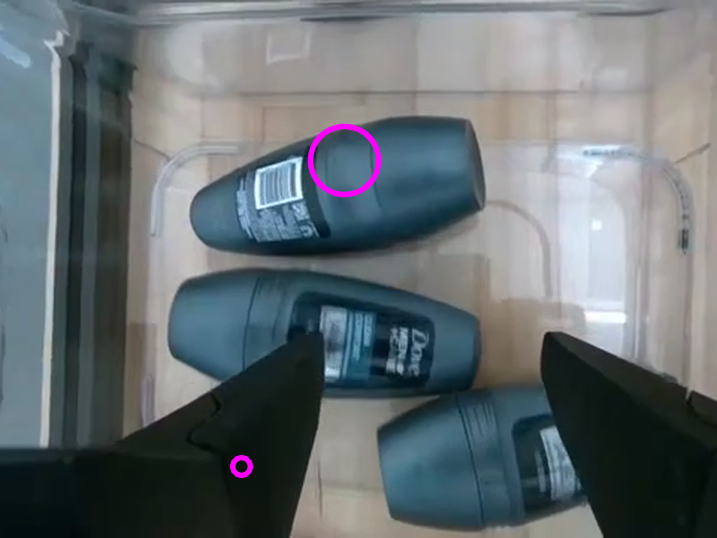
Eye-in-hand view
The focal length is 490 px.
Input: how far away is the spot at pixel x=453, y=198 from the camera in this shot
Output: 157 mm
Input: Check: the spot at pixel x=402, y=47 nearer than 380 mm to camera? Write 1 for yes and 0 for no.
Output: 1
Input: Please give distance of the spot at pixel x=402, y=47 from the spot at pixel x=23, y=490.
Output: 205 mm
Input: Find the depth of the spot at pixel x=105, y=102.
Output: 214 mm
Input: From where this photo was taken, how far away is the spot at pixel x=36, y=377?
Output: 204 mm
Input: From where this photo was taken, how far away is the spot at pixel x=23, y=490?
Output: 37 mm
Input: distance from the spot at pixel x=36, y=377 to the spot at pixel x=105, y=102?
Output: 118 mm
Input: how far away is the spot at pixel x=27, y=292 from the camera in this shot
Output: 207 mm
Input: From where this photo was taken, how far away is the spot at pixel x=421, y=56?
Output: 202 mm
